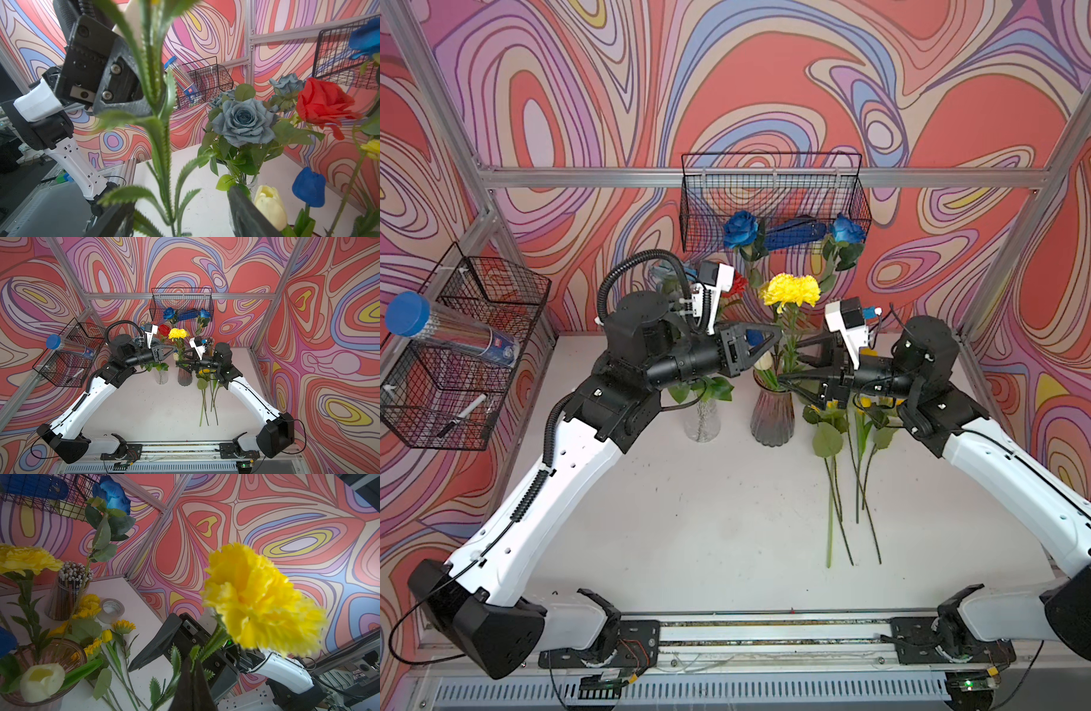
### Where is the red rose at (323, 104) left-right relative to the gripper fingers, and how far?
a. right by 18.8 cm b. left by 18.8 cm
a

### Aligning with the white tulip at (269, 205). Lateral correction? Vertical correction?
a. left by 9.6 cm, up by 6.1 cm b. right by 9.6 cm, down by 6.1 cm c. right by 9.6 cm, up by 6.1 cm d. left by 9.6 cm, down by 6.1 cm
b

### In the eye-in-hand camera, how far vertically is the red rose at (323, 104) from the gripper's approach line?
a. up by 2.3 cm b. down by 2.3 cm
a

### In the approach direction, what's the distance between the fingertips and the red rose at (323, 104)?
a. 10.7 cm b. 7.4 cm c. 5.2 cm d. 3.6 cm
a

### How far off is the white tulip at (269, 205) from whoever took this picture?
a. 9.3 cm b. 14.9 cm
b

